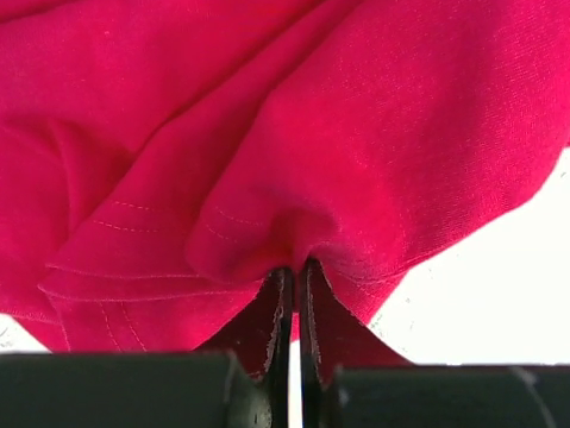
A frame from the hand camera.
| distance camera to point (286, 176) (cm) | 11.9 |
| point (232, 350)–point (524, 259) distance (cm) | 15.3 |
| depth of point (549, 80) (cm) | 10.8 |
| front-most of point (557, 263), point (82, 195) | point (82, 195) |
